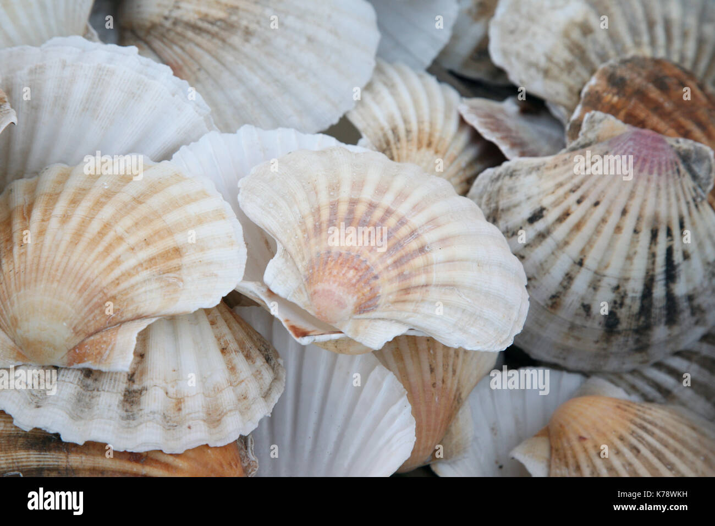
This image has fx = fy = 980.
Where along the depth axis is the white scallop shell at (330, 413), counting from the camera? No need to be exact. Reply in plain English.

The white scallop shell at (330, 413) lies at roughly 37 cm from the camera.

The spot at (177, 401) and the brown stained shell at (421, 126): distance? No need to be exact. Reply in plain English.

The spot at (177, 401) and the brown stained shell at (421, 126) sit about 17 cm from each other.

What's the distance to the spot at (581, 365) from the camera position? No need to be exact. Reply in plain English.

The camera sees the spot at (581, 365) at a depth of 42 cm.

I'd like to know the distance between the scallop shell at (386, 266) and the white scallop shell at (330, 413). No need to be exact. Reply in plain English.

distance from the scallop shell at (386, 266) to the white scallop shell at (330, 413) is roughly 6 cm

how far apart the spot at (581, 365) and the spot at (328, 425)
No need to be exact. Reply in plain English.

The actual distance between the spot at (581, 365) and the spot at (328, 425) is close to 12 cm.

